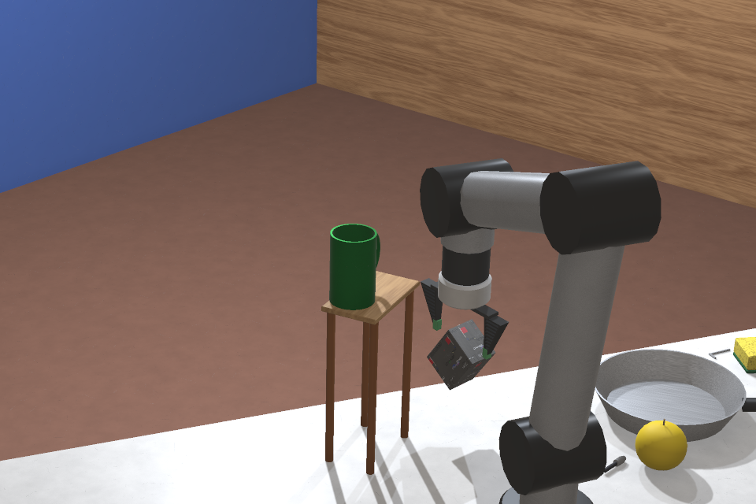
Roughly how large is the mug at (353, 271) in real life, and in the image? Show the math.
Real span: about 12.2 cm
Opposite edges: (353, 309), (355, 224)
Span in the image = sqrt((355 - 353)^2 + (309 - 224)^2) = 85 px
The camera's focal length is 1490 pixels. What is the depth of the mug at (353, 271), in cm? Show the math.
Depth = focal length * real span / span in the image = 1490 * 12.2 / 85 = 213.9 cm
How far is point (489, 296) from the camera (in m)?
2.19
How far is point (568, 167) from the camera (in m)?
5.61
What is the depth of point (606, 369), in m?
2.41
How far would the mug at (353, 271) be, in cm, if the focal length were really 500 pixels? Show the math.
Depth = focal length * real span / span in the image = 500 * 12.2 / 85 = 71.8 cm
